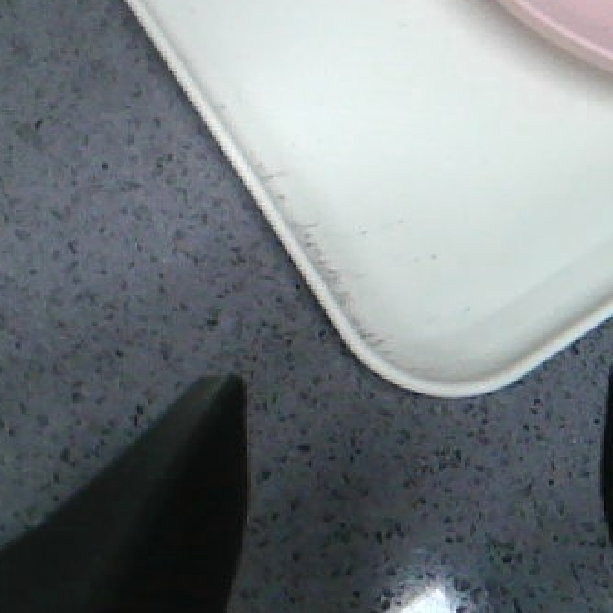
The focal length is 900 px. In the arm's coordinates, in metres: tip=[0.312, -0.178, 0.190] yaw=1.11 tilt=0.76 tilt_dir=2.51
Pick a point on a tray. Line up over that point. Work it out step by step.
Tray: pixel (474, 193)
Going straight down, the gripper lands at: (332, 480)
Gap right in the image ~ 0.038 m
Gap up in the image ~ 0.079 m
Image right, in the arm's axes = (cos(yaw), sin(yaw)) = (cos(1.11), sin(1.11)) = (0.445, 0.896)
Image up, in the arm's axes = (-sin(yaw), cos(yaw)) = (-0.896, 0.445)
Move = gap right * image right + gap up * image up = 0.038 * (0.445, 0.896) + 0.079 * (-0.896, 0.445) = (-0.054, 0.069) m
New position = tip + move = (0.312, -0.178) + (-0.054, 0.069) = (0.258, -0.109) m
Distance to move = sqrt((-0.054)**2 + 0.069**2) = 0.088 m
Lined up to begin with (within 0.02 m)? 0.088 >= 0.02, so no
